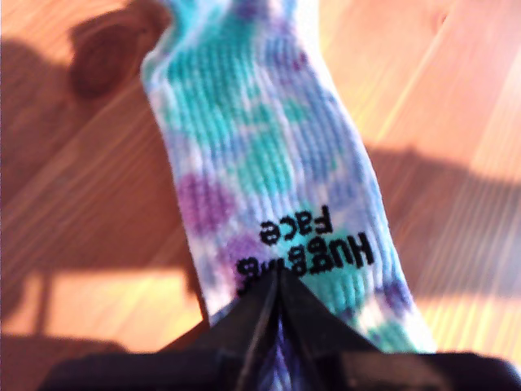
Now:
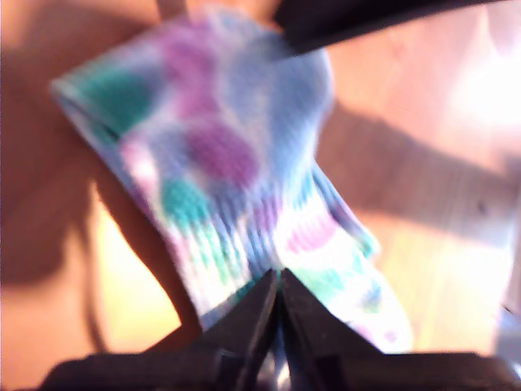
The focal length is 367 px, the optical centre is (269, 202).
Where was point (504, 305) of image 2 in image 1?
out of view
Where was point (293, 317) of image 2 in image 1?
on the gripper
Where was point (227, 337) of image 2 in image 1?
on the gripper
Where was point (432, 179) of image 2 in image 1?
[476, 176]
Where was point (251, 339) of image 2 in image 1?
on the gripper
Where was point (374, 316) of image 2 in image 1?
hidden
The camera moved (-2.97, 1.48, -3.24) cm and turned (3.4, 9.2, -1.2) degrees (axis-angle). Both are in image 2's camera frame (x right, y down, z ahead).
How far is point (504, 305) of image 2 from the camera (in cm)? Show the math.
In image 1: out of view, so can't triangulate
Depth by eye ≈ 23.0 cm
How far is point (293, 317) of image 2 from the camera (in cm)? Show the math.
In image 1: it moves with the camera, so can't triangulate
Depth by eye ≈ 9.6 cm
